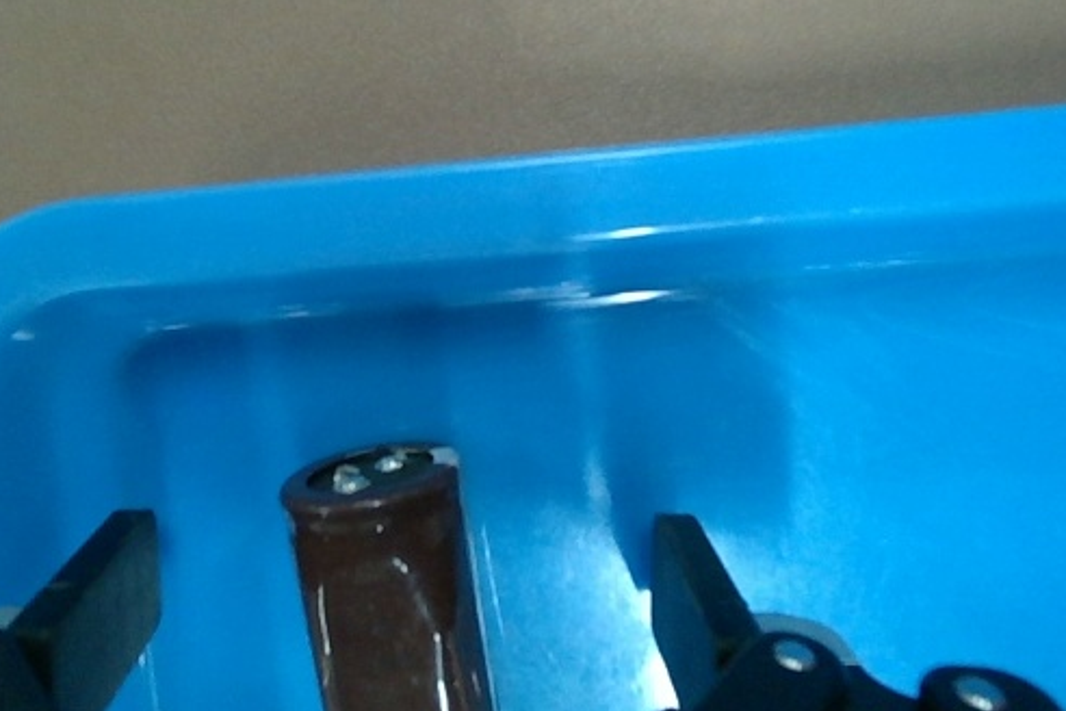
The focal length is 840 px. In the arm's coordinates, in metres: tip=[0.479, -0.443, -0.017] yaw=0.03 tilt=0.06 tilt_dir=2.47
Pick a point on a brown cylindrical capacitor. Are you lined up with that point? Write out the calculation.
Brown cylindrical capacitor: at (391, 649)
Spot straight below the gripper: (404, 561)
Error right in the image ≈ 0.002 m
Error up in the image ≈ 0.002 m
Image right, in the arm's axes = (cos(yaw), sin(yaw)) = (cos(0.03), sin(0.03)) = (1.000, 0.030)
Image up, in the arm's axes = (-sin(yaw), cos(yaw)) = (-0.030, 1.000)
Move = error right × image right + error up × image up = 0.002 × (1.000, 0.030) + 0.002 × (-0.030, 1.000) = (0.002, 0.002) m
New position = tip + move = (0.479, -0.443) + (0.002, 0.002) = (0.481, -0.441) m
Length of the move = √(0.002² + 0.002²) = 0.003 m
Lined up (within 0.02 m)? 0.003 < 0.02, so yes
